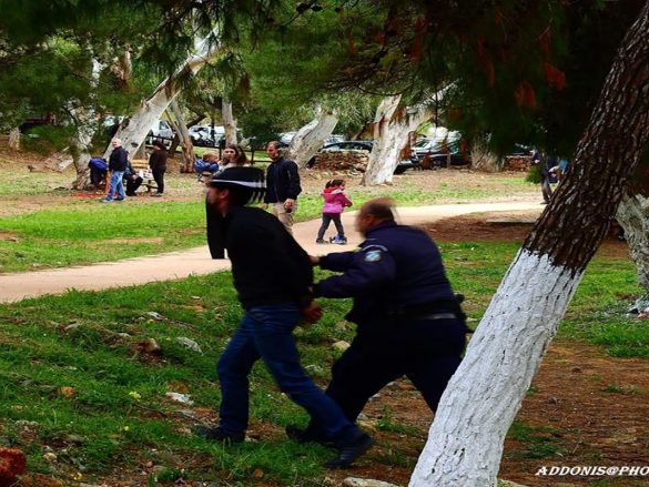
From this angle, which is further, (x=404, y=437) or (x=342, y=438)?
(x=404, y=437)

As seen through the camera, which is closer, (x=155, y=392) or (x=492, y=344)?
(x=492, y=344)

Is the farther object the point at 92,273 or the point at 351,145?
the point at 351,145

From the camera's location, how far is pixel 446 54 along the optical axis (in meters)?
9.44

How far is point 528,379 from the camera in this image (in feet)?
18.9

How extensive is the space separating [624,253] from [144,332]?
46.1ft

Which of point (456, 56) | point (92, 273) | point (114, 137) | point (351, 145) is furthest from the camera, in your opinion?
point (351, 145)

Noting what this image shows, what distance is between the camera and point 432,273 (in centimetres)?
630

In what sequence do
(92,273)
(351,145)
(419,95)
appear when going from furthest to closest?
(351,145)
(92,273)
(419,95)

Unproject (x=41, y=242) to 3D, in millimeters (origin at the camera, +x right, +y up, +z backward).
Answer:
(-4543, 18, -20117)

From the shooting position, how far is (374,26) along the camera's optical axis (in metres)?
13.0

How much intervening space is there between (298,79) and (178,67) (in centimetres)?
643

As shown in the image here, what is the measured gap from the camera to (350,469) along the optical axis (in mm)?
6523

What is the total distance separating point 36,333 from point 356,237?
13.8 m

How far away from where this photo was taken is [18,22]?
9.26 m

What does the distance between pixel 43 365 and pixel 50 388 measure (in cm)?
89

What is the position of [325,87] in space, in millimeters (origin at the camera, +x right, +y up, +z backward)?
(16, 2180, -17422)

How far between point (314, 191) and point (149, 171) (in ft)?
16.9

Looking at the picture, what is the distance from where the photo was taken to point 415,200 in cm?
3517

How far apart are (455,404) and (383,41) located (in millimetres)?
3747

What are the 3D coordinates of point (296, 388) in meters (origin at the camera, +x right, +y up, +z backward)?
(-0.14, -0.73, -6.29)

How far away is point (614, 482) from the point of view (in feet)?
23.5

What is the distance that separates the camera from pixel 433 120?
33.8 ft
